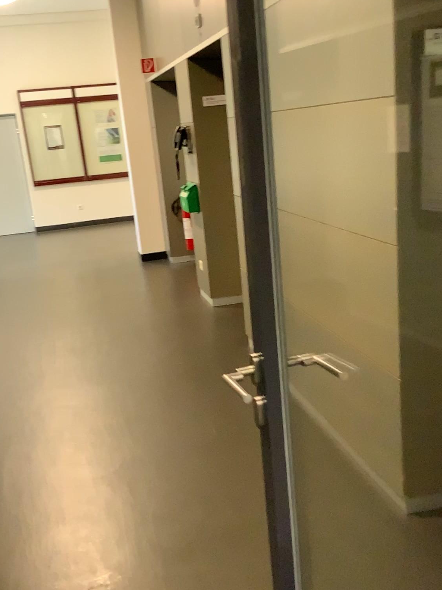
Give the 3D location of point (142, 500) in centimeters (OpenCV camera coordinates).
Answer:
(-34, 90, 275)

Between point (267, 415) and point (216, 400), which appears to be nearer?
point (267, 415)

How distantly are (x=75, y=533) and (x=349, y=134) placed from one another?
193 cm

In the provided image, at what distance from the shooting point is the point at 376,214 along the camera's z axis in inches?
96.3

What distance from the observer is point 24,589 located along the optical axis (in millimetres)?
2272

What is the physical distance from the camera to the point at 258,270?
128 cm

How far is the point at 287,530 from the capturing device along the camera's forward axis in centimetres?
145

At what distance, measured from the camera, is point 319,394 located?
10.6 ft

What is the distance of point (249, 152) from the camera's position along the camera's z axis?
123 cm

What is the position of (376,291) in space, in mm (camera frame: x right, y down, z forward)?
(625, -14, 2529)

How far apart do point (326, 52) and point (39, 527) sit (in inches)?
89.1

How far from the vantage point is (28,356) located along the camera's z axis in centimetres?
467

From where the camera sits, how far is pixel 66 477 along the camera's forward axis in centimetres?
299

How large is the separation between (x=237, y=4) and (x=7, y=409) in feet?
10.6

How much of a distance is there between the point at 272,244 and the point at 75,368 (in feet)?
11.0

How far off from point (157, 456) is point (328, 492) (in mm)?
878

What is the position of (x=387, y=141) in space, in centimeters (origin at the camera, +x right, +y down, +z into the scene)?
(58, -54, 217)

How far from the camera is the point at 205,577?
2.26 meters

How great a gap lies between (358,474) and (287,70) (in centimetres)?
184
